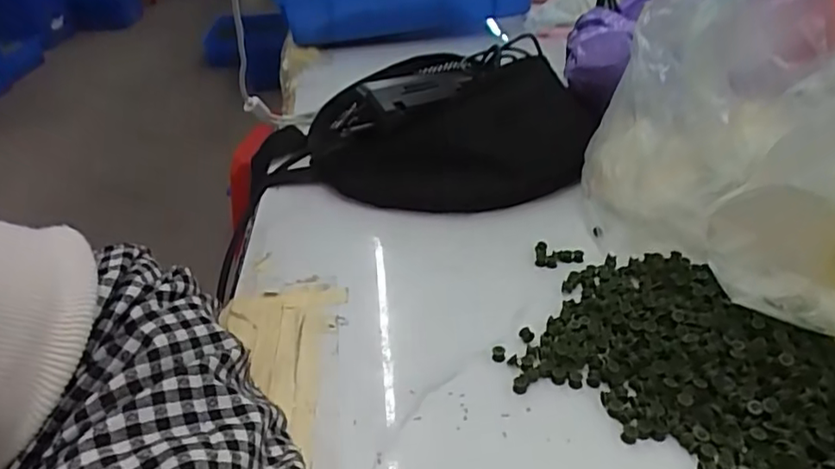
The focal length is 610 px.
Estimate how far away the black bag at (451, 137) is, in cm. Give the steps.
Opposite edges: (254, 157), (593, 126)
Real span ≈ 29.9 cm
Span in the image = sqrt((593 - 254)^2 + (157 - 126)^2) = 340 px
Distance = focal length * real span / span in the image = 610 * 29.9 / 340 = 53.6 cm
